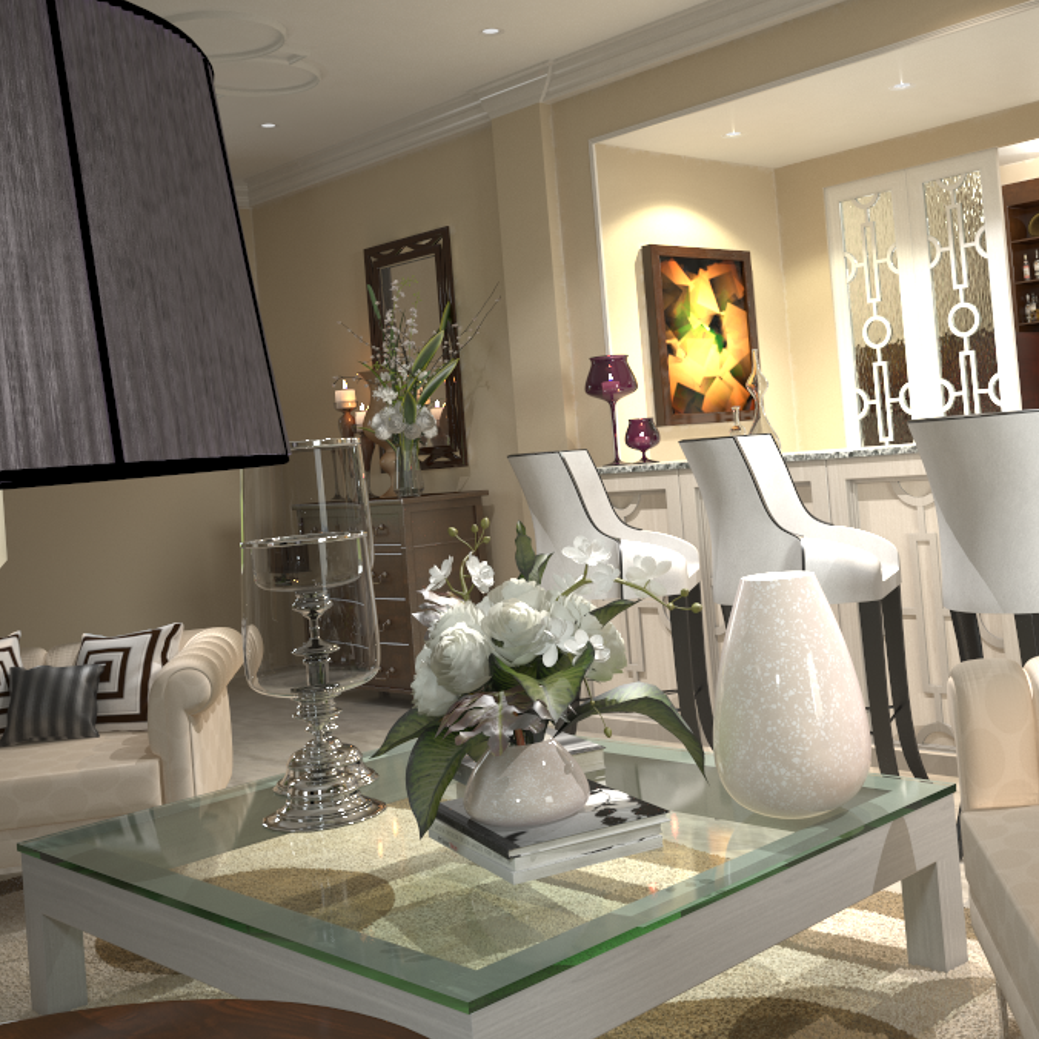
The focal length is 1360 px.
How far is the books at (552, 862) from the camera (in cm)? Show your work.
Opposite edges: (431, 836), (662, 843)
Real span ≈ 37.0 cm
Apparent span = √((662 - 431)² + (843 - 836)²) = 231 px
Distance = focal length · real span / apparent span = 1360 · 37.0 / 231 = 217.8 cm
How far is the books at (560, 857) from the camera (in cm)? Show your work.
Opposite edges: (430, 835), (663, 839)
Real span ≈ 37.6 cm
Apparent span = √((663 - 430)² + (839 - 835)²) = 233 px
Distance = focal length · real span / apparent span = 1360 · 37.6 / 233 = 219.5 cm
